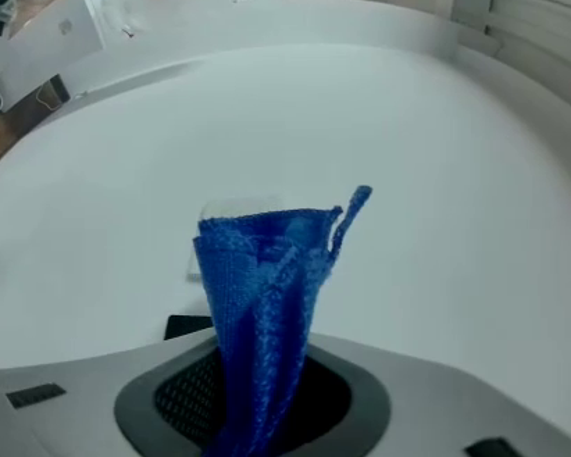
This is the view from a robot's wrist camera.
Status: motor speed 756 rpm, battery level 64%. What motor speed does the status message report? 756 rpm
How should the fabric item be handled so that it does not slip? Grip several layers firmly together.
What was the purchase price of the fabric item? The photo cannot show its price.
Between the surface at (413, 107) and the point near (186, 328), which is at greater depth? The surface at (413, 107)
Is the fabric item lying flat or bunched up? It is bunched up.
Estimate depth: the surface at (178, 56). Round it. 33 inches
